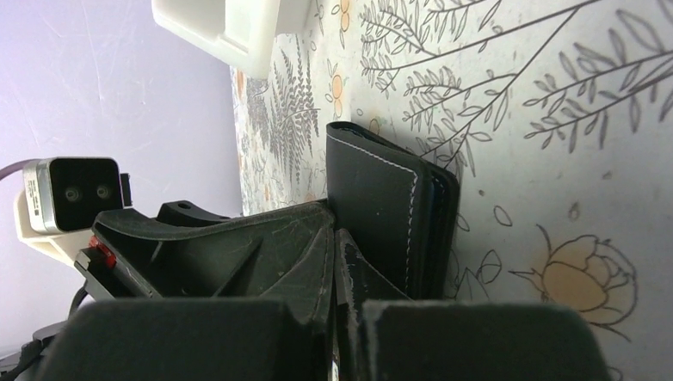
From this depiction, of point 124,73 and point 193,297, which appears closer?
point 193,297

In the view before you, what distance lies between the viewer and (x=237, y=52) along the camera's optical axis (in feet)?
0.62

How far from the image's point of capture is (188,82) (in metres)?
0.65

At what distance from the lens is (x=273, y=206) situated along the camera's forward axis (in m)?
0.36

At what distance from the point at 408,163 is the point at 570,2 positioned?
55mm

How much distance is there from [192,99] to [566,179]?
0.68 meters

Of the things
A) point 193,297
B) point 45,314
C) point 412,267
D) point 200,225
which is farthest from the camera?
point 45,314

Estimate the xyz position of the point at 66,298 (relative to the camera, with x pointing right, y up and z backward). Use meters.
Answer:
(-0.470, -0.189, -0.645)

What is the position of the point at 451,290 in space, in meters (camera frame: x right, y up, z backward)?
(0.034, -0.030, -0.111)

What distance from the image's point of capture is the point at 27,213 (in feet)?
0.71

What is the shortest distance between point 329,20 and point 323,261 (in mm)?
118

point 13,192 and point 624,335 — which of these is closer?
point 624,335

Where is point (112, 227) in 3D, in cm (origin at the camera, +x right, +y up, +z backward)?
(-11.0, -1.8, -18.3)

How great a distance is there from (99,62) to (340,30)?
0.60m

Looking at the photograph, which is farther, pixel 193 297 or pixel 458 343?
pixel 193 297

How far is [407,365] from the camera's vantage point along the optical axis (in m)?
0.03

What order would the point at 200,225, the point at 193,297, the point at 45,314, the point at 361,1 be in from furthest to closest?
1. the point at 45,314
2. the point at 200,225
3. the point at 193,297
4. the point at 361,1

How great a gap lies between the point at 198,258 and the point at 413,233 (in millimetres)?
114

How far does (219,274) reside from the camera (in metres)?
0.17

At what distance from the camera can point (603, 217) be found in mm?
65

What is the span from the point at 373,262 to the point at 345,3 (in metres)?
0.10

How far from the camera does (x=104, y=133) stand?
62.2 cm

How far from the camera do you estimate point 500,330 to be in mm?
32
